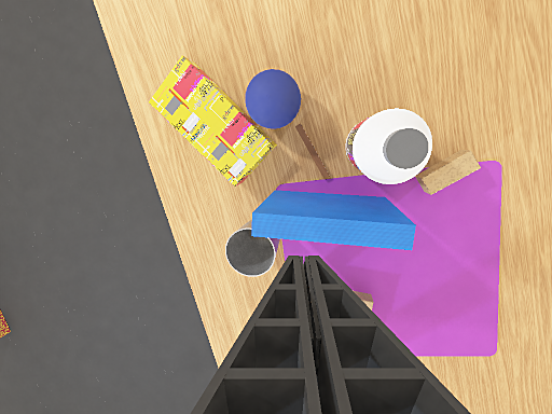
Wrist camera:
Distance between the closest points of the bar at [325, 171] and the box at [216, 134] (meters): 0.033
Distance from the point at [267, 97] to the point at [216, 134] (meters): 0.089
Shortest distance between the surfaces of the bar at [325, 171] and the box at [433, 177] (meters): 0.106
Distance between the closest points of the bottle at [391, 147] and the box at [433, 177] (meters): 0.032
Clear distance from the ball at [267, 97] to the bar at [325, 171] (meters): 0.012
